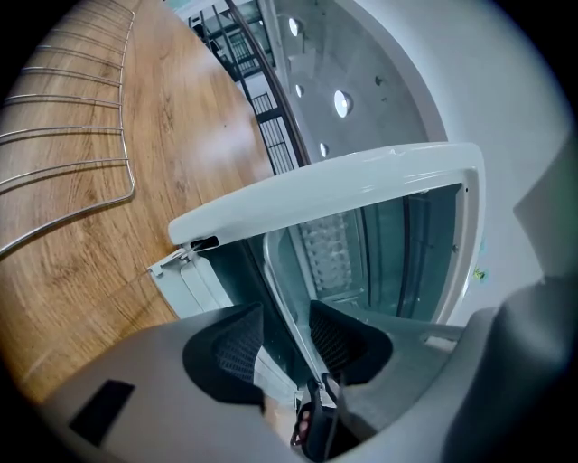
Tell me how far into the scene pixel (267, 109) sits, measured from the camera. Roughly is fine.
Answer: Around 0.75 m.
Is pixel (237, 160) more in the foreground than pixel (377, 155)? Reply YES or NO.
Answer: NO.
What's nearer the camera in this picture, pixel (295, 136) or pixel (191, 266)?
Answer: Pixel (191, 266).
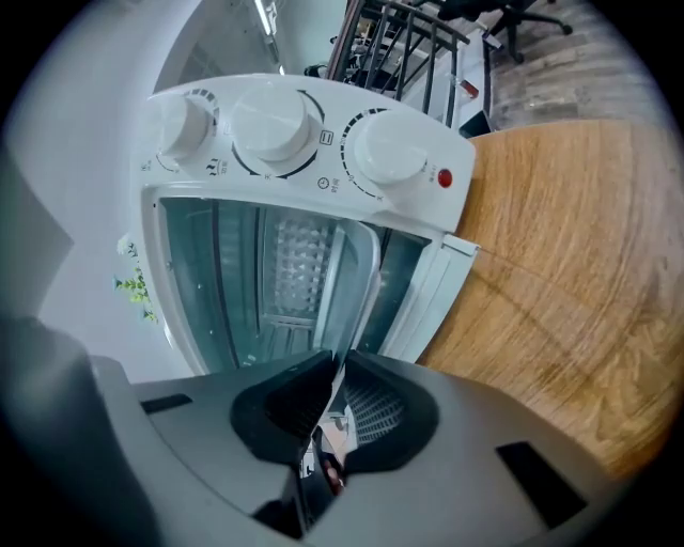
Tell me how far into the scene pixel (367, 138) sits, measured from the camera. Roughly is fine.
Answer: Around 0.07 m.
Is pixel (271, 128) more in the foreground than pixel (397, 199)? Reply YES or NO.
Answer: YES.
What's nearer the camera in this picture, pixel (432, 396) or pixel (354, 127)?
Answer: Pixel (432, 396).
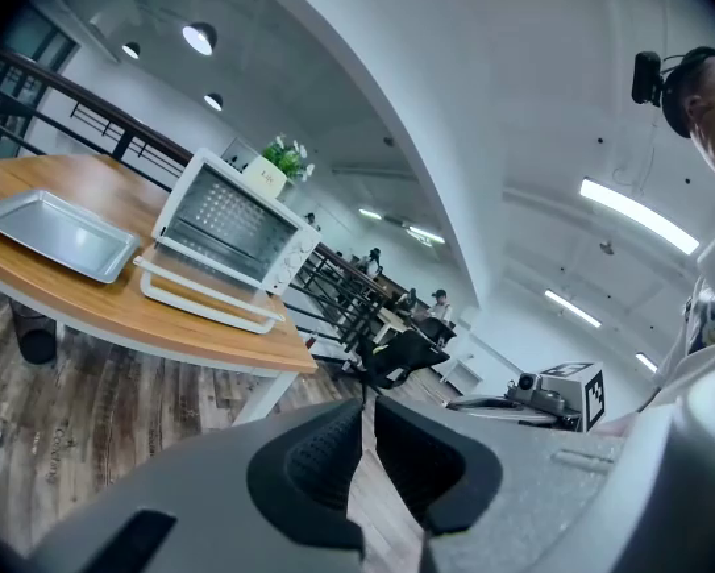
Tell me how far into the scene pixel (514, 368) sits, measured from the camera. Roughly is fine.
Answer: Around 3.58 m.
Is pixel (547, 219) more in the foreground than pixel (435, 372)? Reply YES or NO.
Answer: YES.
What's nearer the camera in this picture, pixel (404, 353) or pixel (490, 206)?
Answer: Pixel (404, 353).
